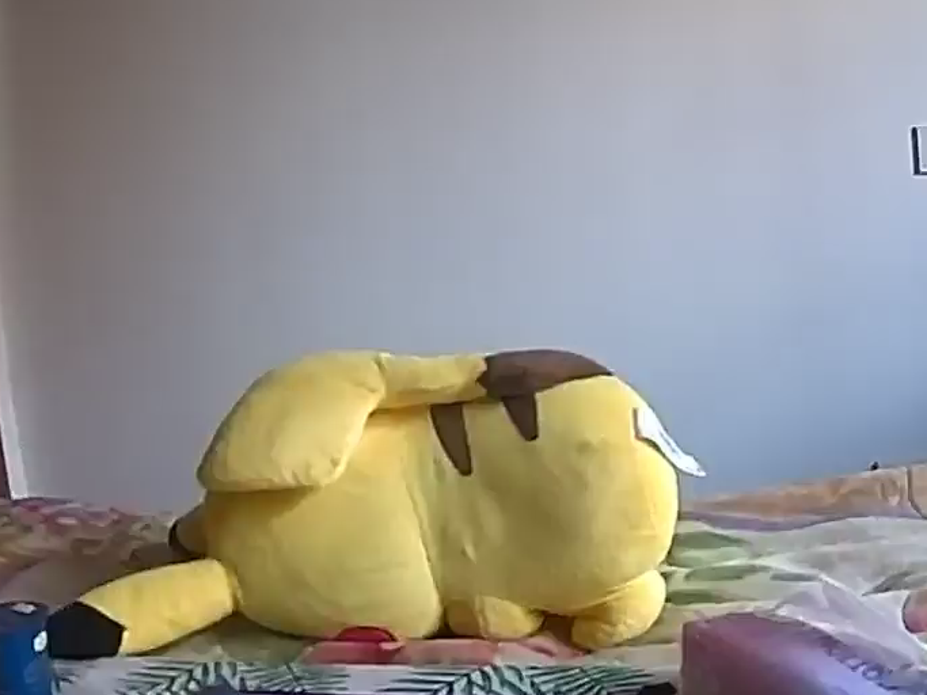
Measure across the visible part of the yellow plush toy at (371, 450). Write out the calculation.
Real size ≈ 21.0 cm
Endpoints: (370, 354), (375, 627)
Size in pixels = √((375 − 370)² + (627 − 354)²) = 273 px
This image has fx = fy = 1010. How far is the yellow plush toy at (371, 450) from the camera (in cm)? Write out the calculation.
Depth = focal length × real size ÷ size in pixels = 1010 × 21.0 ÷ 273 = 77.7 cm
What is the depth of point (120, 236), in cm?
178.1
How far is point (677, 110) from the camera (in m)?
1.637
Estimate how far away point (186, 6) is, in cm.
167.1
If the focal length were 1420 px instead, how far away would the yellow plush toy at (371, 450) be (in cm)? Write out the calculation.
Depth = focal length × real size ÷ size in pixels = 1420 × 21.0 ÷ 273 = 109.2 cm
